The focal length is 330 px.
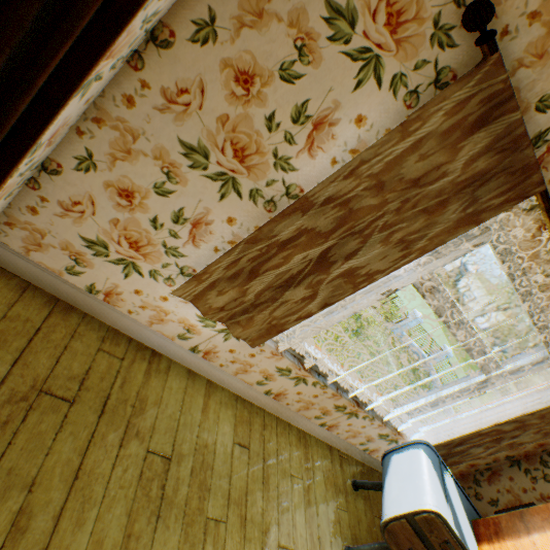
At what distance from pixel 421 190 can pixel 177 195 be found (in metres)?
1.20

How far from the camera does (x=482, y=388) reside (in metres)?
3.05

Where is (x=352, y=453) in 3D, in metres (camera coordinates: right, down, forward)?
(0.88, 1.97, 3.76)

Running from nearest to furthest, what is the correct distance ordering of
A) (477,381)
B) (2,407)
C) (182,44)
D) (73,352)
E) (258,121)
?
(182,44) < (258,121) < (2,407) < (73,352) < (477,381)

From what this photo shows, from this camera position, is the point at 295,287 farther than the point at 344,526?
No

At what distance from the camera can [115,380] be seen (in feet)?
7.00

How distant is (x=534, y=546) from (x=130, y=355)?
10.8 ft

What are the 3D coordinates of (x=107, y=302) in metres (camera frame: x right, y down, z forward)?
(-1.05, 0.16, 2.15)

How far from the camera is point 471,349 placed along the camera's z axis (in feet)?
8.68

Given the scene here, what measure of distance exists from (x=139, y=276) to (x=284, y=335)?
112 centimetres

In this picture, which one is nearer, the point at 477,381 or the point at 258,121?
the point at 258,121

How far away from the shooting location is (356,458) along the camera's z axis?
152 inches

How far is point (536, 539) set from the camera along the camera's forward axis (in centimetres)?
255

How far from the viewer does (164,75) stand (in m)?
1.30

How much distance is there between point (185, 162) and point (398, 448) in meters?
3.21

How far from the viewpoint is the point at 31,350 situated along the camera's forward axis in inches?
73.0

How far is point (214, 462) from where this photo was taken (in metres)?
2.39

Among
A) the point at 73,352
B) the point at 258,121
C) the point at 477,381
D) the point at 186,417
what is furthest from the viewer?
the point at 477,381

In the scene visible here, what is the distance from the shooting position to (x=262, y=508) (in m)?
2.51

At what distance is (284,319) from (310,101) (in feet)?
4.20

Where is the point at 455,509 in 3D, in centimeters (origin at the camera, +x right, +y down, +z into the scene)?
(152, 195, 282)

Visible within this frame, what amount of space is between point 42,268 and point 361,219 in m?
1.81

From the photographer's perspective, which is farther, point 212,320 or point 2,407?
point 212,320
